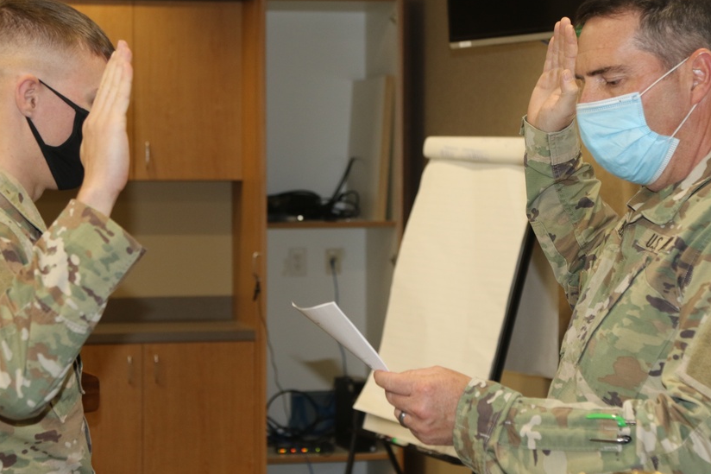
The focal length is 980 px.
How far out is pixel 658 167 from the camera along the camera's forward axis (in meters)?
1.63

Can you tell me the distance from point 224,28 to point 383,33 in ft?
2.32

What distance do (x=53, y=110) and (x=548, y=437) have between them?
3.14ft

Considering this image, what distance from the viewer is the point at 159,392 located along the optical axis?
163 inches

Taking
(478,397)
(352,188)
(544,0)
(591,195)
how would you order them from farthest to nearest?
1. (352,188)
2. (544,0)
3. (591,195)
4. (478,397)

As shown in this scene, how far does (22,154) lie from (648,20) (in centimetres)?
106

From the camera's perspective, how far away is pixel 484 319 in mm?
2823

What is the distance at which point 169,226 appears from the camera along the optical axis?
4661 millimetres

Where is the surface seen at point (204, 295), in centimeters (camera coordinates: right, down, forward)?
(-72, 28, 468)

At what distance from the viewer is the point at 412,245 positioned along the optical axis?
10.4ft

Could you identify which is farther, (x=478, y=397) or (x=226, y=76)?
(x=226, y=76)

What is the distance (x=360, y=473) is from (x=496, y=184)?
7.22 feet

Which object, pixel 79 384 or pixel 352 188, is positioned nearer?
pixel 79 384

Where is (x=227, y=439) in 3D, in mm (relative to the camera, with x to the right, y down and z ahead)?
(-546, 864, 4189)

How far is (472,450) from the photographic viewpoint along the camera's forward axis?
1.53 metres

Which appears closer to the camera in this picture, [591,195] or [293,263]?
[591,195]

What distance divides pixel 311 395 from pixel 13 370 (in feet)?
10.9

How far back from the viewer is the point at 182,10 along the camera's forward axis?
14.2ft

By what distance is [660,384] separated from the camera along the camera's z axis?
1.46 m

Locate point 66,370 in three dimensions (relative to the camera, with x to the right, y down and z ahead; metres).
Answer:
(-0.38, 0.18, 1.30)

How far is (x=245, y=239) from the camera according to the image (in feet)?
14.2

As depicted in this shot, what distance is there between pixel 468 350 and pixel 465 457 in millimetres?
1288

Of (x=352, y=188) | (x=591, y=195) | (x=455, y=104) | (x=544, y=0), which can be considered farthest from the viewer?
(x=352, y=188)
